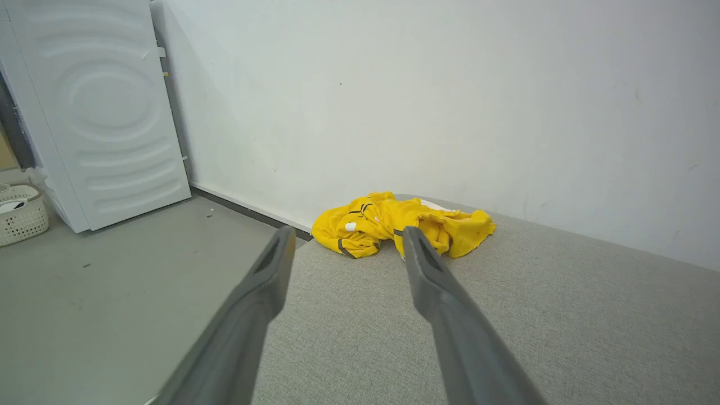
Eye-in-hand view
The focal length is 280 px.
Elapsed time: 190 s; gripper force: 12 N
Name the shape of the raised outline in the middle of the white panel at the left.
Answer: Rounded, like an oval
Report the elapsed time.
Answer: 190 s
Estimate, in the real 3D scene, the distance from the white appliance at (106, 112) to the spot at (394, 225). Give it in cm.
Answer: 130.0 centimetres
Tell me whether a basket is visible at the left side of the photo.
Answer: Yes, it is.
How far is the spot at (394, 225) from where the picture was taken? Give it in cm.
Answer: 35.7 centimetres
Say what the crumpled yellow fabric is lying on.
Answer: The yellow fabric is lying on the grey carpet-like surface.
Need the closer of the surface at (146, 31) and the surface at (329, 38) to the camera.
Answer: The surface at (329, 38)
